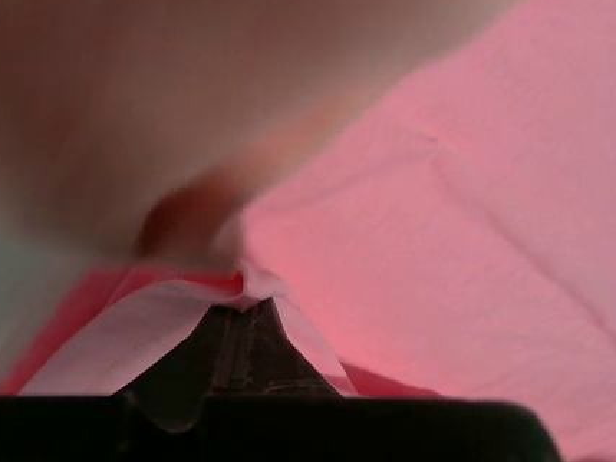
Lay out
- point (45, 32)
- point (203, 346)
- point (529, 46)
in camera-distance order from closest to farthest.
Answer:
point (203, 346), point (45, 32), point (529, 46)

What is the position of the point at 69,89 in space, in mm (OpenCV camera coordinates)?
(-57, -34, 130)

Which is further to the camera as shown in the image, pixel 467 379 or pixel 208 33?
pixel 467 379

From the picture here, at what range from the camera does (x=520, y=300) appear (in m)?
0.279

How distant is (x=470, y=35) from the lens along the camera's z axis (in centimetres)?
17.4

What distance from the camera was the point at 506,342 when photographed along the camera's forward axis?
298 millimetres

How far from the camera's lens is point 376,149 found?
0.187m

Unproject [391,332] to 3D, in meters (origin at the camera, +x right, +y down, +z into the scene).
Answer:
(0.036, 0.045, 0.250)

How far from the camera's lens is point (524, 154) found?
0.216 meters

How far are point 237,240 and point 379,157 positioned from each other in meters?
0.054

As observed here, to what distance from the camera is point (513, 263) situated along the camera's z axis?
25.7 cm

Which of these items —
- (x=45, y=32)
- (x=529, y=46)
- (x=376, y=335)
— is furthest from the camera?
(x=376, y=335)

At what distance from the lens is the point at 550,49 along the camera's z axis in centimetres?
19.3

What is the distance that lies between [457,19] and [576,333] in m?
0.230

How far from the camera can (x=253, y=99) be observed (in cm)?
15.7

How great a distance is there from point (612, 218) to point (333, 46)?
0.599 ft

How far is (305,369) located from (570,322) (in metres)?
0.271

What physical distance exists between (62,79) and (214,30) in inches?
1.54

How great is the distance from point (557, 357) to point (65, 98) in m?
0.311

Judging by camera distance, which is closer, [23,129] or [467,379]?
[23,129]

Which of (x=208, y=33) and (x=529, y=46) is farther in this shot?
(x=529, y=46)

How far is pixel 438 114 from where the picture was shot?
18.6cm

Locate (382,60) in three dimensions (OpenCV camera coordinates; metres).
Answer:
(0.022, -0.050, 0.168)
